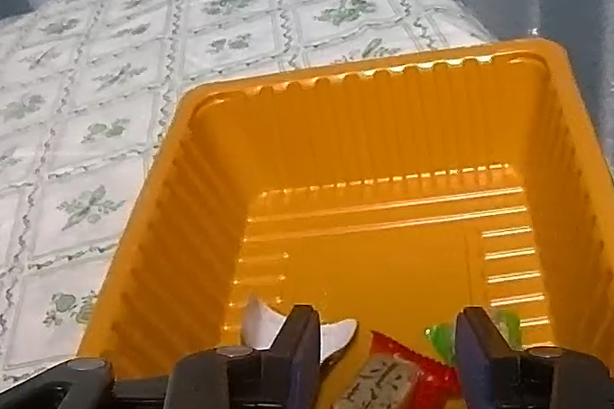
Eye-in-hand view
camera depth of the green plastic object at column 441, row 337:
29.1 cm
